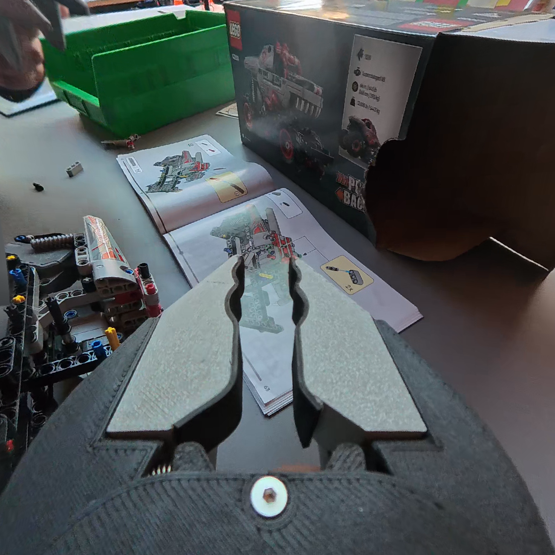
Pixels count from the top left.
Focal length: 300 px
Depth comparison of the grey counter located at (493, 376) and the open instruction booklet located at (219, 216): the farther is the open instruction booklet.
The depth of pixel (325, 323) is 9 cm.
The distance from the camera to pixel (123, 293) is 19 cm.
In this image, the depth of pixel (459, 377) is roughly 18 cm.
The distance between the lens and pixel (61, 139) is 46 cm.
